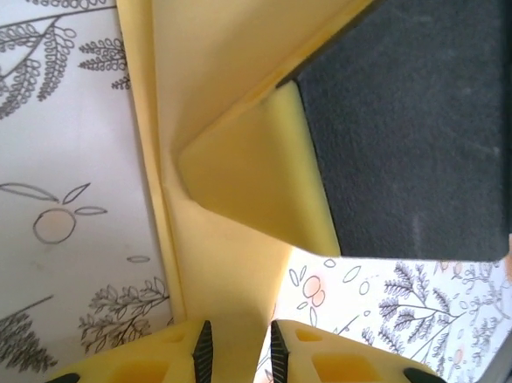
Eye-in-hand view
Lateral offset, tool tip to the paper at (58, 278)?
4.2 centimeters to the left
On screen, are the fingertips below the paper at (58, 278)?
yes
